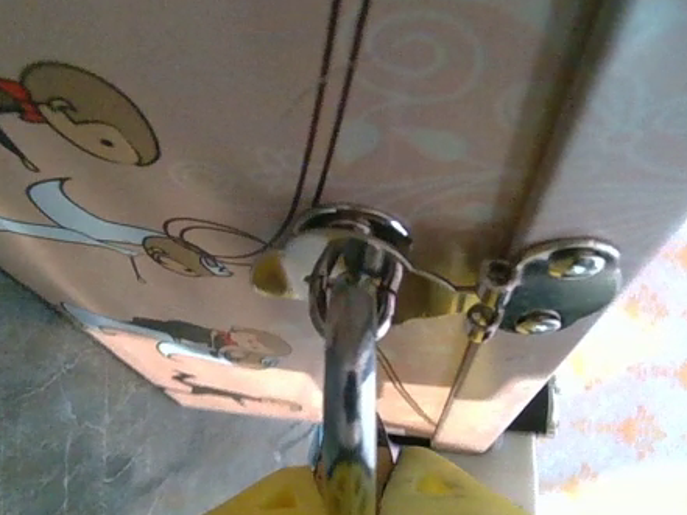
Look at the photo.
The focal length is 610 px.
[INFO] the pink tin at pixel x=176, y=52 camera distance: 5.4 centimetres
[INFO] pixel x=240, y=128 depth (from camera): 6.2 centimetres
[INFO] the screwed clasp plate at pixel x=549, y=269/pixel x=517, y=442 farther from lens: Pixel x=517, y=442
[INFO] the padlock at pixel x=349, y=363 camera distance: 6.5 centimetres
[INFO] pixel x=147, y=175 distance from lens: 7.0 centimetres
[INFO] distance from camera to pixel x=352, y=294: 7.0 centimetres
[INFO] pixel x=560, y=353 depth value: 9.8 centimetres
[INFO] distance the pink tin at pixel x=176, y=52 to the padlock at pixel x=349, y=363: 3.5 centimetres
